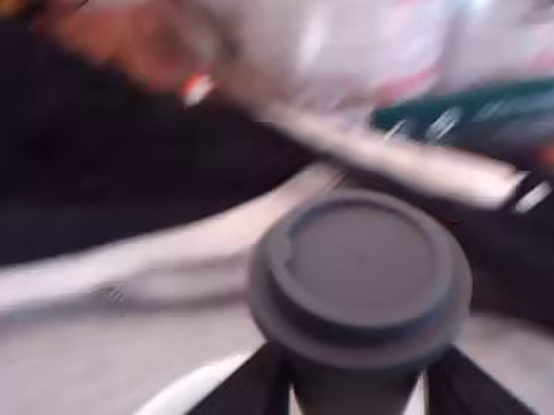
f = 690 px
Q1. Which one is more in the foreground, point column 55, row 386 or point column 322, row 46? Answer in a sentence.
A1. Point column 55, row 386 is nearer.

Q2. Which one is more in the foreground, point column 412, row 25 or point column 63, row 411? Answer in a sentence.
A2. Point column 63, row 411 is nearer.

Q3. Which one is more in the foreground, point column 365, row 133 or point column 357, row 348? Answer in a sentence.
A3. Point column 357, row 348 is nearer.

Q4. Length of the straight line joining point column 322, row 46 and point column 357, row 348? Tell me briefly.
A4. About 0.236 m, straight-line.

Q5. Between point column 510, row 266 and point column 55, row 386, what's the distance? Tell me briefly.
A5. Around 0.172 m.

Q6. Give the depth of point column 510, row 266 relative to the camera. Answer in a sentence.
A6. The camera is 0.264 m from point column 510, row 266.

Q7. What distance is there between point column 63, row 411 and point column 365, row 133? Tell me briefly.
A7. roughly 0.161 m

